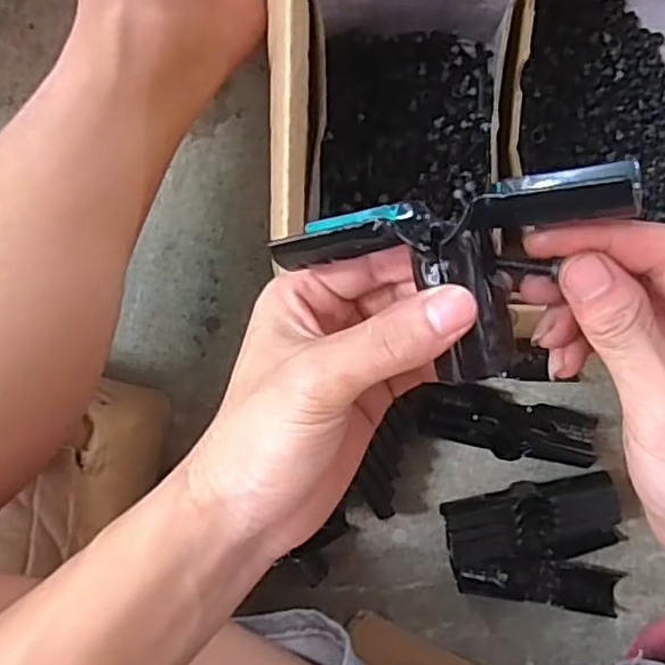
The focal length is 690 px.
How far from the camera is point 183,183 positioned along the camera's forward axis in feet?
1.685

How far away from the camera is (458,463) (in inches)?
20.96

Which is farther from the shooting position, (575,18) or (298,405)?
(575,18)

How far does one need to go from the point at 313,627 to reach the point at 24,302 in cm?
28.9

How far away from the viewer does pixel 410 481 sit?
0.536m

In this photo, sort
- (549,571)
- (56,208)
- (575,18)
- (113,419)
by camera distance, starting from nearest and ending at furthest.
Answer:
(56,208)
(113,419)
(575,18)
(549,571)

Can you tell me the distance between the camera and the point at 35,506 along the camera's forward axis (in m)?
0.416

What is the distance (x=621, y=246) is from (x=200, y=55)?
30.7 cm

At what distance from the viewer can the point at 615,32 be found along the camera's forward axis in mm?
474

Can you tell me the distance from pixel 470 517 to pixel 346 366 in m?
0.326

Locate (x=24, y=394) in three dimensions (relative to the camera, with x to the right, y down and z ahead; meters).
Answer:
(-0.149, 0.030, 0.361)

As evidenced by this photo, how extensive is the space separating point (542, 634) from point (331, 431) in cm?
40.0

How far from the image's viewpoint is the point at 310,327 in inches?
10.61

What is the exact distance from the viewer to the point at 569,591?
536 mm

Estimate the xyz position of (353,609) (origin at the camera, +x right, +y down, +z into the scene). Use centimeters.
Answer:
(1.9, 21.1, 54.1)

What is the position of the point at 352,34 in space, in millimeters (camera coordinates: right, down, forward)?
(16, -210, 482)

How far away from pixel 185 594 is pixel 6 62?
1.353ft

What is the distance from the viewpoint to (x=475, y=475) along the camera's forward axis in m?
0.533

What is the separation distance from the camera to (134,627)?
26.4 cm

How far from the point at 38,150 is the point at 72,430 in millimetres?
152

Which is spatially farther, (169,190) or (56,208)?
(169,190)

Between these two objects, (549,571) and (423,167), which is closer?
(423,167)

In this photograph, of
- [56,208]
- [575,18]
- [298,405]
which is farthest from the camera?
[575,18]
